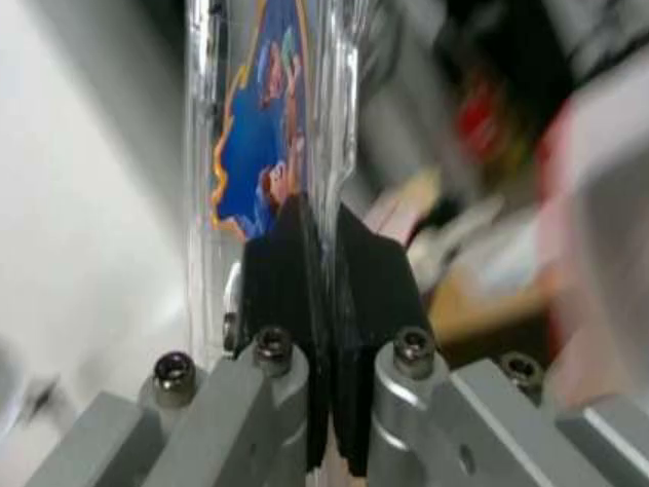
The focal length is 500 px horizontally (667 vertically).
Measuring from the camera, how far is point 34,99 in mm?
784

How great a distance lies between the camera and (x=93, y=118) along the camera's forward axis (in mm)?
759

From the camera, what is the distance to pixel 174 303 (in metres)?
0.89

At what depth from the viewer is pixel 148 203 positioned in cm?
81.4

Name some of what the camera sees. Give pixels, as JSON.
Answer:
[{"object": "container", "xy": [271, 71]}]

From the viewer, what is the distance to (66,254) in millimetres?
865
